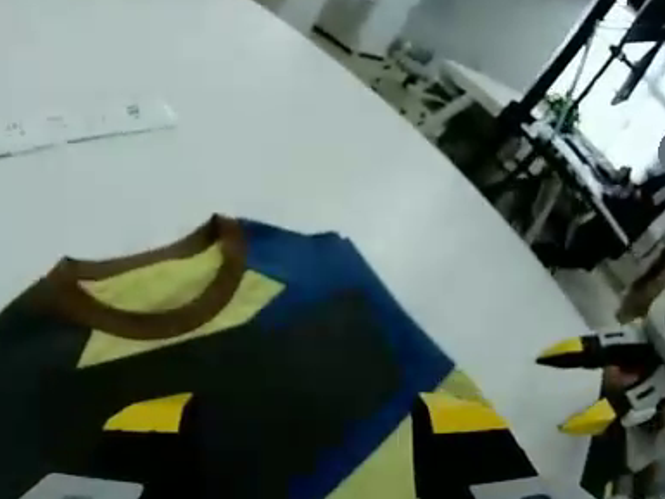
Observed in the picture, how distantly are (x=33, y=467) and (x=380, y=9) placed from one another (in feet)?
13.325

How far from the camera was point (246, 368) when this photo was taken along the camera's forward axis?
210 mm

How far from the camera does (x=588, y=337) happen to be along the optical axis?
0.280 meters

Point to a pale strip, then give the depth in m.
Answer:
(30, 137), 0.226 m

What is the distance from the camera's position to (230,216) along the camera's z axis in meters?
0.286

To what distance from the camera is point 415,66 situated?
2.879 metres

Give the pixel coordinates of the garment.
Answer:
[202,392]

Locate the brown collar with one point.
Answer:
(142, 303)

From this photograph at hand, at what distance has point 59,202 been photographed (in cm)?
21.1

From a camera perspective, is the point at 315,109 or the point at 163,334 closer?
the point at 163,334

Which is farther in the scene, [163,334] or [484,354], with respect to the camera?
[484,354]

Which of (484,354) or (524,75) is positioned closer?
(484,354)

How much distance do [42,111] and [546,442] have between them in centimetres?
60.1

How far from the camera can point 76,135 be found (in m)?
0.255

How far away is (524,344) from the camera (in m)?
0.377

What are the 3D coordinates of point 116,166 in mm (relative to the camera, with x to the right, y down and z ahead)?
(-177, -69, 259)

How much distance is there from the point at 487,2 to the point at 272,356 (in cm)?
462.4

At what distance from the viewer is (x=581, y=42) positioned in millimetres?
499

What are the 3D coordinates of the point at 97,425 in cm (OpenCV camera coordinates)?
(-11.9, 9.2, 14.4)

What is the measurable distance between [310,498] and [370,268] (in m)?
0.201
